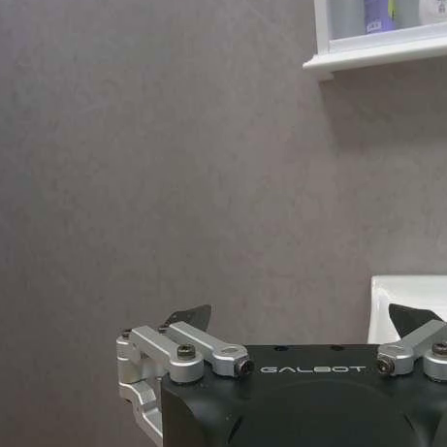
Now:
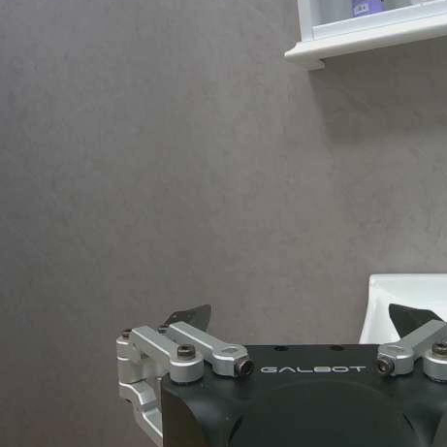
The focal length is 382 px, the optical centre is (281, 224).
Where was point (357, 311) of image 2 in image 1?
[358, 311]
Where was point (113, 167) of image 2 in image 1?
[119, 168]
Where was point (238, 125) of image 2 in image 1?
[247, 131]
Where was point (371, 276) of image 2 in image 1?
[373, 277]
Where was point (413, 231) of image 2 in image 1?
[413, 235]
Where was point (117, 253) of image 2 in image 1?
[119, 254]
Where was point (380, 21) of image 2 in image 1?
[392, 39]
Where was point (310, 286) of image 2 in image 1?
[313, 287]
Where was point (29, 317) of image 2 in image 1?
[22, 318]
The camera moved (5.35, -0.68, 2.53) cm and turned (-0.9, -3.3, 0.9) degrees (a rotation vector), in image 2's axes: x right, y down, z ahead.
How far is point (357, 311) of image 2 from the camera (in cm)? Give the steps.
Same point in image 1: (358, 311)
Lens distortion: small
Without the rotation = (358, 311) rotated by (0.9, 3.3, -0.9) degrees = (382, 304)
Parallax in x = 382 - 357 = 25 px
Pixels from centre = 382 - 281 = 101 px
Depth = (focal length · move right - pixels from centre · move ahead) / parallax = (382 · 5.35 - 101 · 2.53) / 25 = (2043.7 - 255.53) / 25 = 1788.17 / 25 = 71.5 cm
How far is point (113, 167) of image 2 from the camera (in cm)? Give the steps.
Same point in image 1: (119, 168)
Lens distortion: small
Without the rotation = (119, 168) rotated by (0.9, 3.3, -0.9) degrees = (143, 166)
Parallax in x = 143 - 113 = 30 px
Pixels from centre = 143 - 281 = -138 px
Depth = (focal length · move right - pixels from centre · move ahead) / parallax = (382 · 5.35 - (-138) · 2.53) / 30 = (2043.7 - (-349.14)) / 30 = 2392.84 / 30 = 79.8 cm
